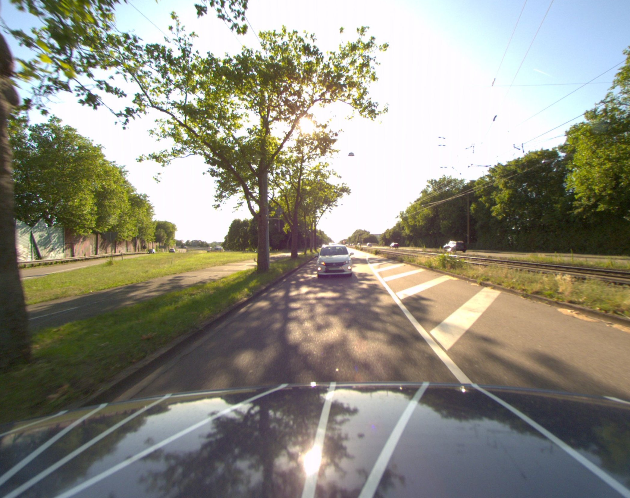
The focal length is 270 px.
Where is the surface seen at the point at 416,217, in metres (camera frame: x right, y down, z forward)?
(29.60, -9.07, 76.67)

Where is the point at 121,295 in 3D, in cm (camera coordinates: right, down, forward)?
(-719, 173, 1085)

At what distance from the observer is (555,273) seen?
1216 cm

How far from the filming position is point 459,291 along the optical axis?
8.55m

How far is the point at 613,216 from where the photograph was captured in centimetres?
2511

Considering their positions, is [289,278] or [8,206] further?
[8,206]

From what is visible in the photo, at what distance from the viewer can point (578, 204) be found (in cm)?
2728

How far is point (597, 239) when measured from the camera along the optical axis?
89.1 feet

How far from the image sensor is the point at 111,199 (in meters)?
51.6

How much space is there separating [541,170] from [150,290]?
45.3 meters

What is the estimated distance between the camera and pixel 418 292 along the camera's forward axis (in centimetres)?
875

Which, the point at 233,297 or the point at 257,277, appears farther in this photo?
the point at 257,277

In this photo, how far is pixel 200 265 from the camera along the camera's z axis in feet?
76.8

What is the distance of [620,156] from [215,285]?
102 feet

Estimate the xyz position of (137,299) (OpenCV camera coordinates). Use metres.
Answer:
(-6.17, 1.76, 10.13)

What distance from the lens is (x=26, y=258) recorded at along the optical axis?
30.6 m

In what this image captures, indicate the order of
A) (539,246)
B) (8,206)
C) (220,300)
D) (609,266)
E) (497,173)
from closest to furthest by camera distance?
(220,300) → (609,266) → (8,206) → (539,246) → (497,173)

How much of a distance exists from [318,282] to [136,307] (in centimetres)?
638

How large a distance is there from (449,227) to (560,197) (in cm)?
2689

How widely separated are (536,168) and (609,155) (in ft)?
54.8

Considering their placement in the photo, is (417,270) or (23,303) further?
(417,270)

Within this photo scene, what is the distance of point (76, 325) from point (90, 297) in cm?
456

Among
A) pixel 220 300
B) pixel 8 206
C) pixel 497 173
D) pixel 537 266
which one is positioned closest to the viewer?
pixel 220 300
